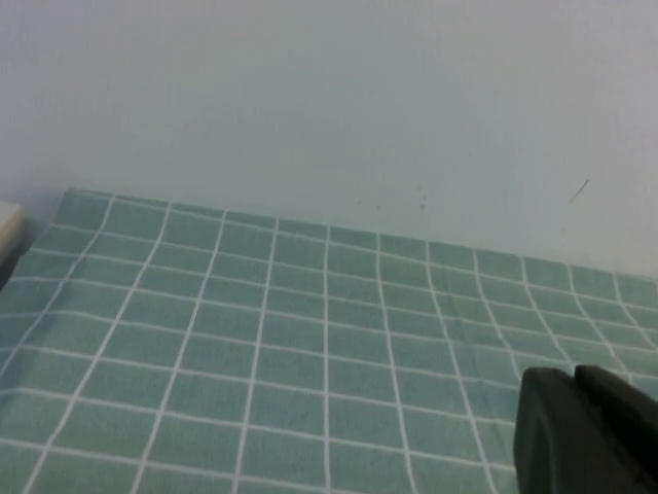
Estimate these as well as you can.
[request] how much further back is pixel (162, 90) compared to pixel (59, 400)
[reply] About 16.0 centimetres
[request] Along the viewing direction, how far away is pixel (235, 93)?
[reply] About 49.0 centimetres
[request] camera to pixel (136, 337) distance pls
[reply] About 38.0 centimetres
